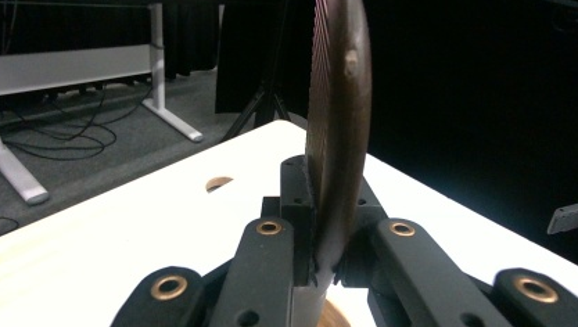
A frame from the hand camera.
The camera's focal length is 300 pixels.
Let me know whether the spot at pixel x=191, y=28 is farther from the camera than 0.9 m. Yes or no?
yes

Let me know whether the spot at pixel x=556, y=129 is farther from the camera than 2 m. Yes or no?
no

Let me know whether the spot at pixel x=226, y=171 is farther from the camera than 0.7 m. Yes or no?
no

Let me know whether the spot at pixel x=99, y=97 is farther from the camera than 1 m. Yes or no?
yes

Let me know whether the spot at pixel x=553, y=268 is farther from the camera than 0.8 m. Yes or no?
no

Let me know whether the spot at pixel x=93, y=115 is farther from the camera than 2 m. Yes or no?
no

